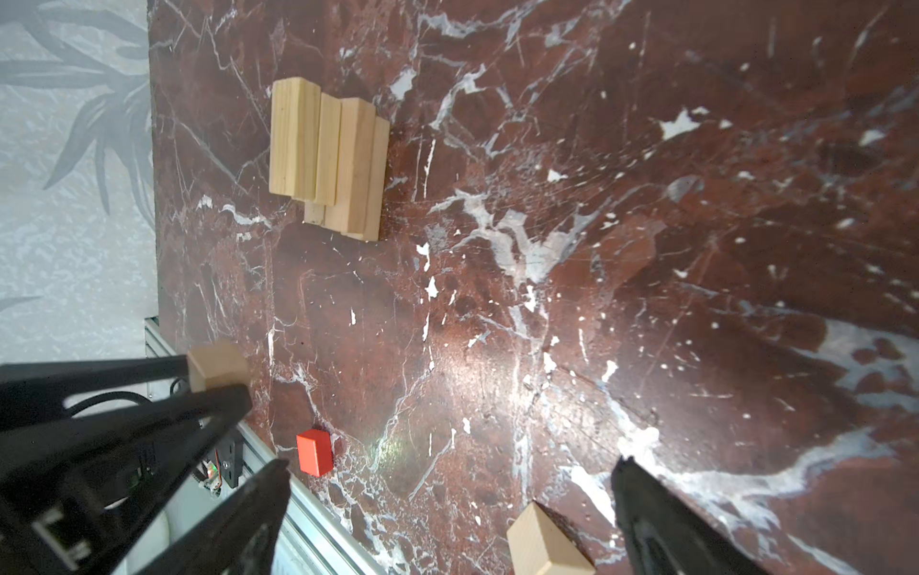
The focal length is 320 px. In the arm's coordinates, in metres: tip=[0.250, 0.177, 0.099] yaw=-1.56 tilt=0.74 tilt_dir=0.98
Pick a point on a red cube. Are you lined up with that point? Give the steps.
Red cube: pixel (314, 452)
Spot straight below the gripper: (549, 381)
Offset right in the picture ≈ -0.197 m
Offset up in the picture ≈ -0.094 m
Picture right, in the arm's axes = (cos(yaw), sin(yaw)) = (cos(-1.56), sin(-1.56)) = (0.011, -1.000)
Picture up, in the arm's axes = (-sin(yaw), cos(yaw)) = (1.000, 0.011)
Move = offset right × picture right + offset up × picture up = -0.197 × (0.011, -1.000) + (-0.094) × (1.000, 0.011) = (-0.096, 0.196) m
Goal = tip + move = (0.250, 0.177) + (-0.096, 0.196) = (0.154, 0.373) m
Length of the move = √((-0.096)² + 0.196²) = 0.218 m
Lined up (within 0.02 m)? 0.218 ≥ 0.02, so no
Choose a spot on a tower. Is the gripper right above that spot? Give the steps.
Tower: pixel (328, 159)
Spot straight below the gripper: (549, 381)
Offset right in the picture ≈ -0.127 m
Offset up in the picture ≈ 0.117 m
Picture right, in the arm's axes = (cos(yaw), sin(yaw)) = (cos(-1.56), sin(-1.56)) = (0.011, -1.000)
Picture up, in the arm's axes = (-sin(yaw), cos(yaw)) = (1.000, 0.011)
Move = offset right × picture right + offset up × picture up = -0.127 × (0.011, -1.000) + 0.117 × (1.000, 0.011) = (0.116, 0.128) m
Goal = tip + move = (0.250, 0.177) + (0.116, 0.128) = (0.366, 0.305) m
Length of the move = √(0.116² + 0.128²) = 0.173 m
Lined up (within 0.02 m)? 0.173 ≥ 0.02, so no
